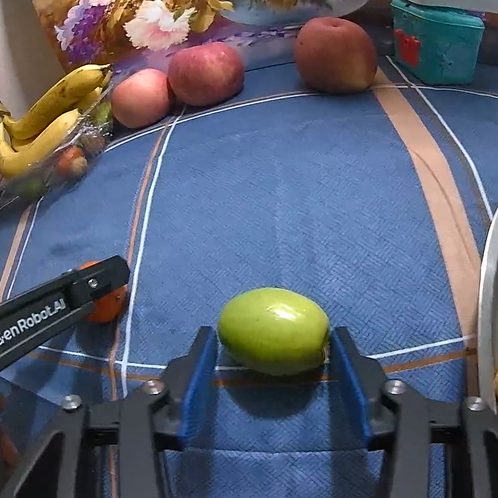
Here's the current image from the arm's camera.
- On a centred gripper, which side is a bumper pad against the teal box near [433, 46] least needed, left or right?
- Left.
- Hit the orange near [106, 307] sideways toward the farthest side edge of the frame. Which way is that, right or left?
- Right.
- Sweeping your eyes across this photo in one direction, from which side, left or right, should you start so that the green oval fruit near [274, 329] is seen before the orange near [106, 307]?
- Right.
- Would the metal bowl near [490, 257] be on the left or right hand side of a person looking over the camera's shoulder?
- Right.
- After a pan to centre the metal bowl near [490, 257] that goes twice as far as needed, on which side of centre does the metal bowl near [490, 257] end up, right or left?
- Left.
